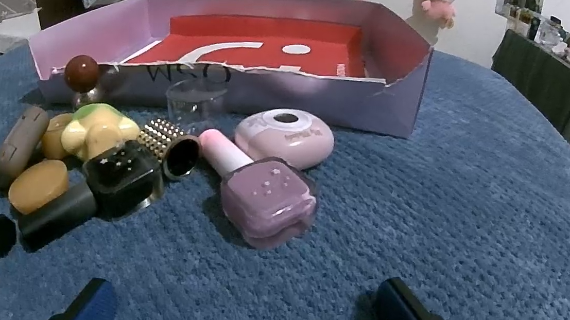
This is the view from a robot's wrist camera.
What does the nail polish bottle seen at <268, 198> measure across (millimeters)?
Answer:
35
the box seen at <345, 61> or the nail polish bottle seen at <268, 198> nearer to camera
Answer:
nail polish bottle
